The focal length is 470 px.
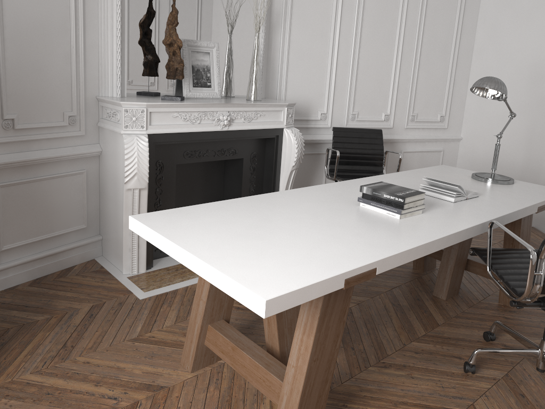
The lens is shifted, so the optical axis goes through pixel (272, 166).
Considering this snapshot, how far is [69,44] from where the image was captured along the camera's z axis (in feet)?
9.70

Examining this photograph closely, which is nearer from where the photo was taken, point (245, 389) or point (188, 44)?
point (245, 389)

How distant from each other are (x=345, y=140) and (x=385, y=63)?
3.22 feet

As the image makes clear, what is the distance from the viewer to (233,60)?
12.5 feet

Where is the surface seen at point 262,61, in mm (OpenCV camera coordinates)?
(-87, -881, 3957)

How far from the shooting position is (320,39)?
428cm

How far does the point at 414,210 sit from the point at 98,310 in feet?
5.99

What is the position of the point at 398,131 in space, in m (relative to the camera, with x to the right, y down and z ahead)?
(1.32, -0.36, 4.90)

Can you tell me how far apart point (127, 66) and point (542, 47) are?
12.8ft

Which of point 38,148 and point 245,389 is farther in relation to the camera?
point 38,148

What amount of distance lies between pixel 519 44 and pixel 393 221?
11.7 ft

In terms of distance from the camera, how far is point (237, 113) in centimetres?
348

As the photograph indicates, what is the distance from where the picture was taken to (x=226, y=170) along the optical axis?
155 inches

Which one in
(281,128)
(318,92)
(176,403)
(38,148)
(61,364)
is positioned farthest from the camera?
(318,92)

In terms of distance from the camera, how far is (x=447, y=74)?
16.5ft

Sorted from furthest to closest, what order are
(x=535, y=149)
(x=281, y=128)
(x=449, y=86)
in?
(x=449, y=86) > (x=535, y=149) > (x=281, y=128)

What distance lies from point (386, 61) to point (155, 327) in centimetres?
334

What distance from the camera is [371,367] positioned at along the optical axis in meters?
2.31

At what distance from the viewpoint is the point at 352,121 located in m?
4.62

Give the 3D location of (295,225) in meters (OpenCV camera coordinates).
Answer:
(0.10, 0.25, 2.03)

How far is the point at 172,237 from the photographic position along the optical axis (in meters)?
1.79

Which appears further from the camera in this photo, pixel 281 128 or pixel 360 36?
pixel 360 36

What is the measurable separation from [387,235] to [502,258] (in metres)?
0.79
